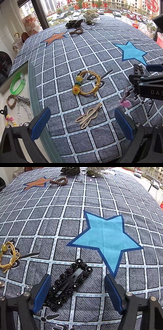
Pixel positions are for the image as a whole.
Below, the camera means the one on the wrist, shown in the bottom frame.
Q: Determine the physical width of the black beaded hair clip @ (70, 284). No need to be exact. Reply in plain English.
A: The true width of the black beaded hair clip @ (70, 284) is 27 millimeters.
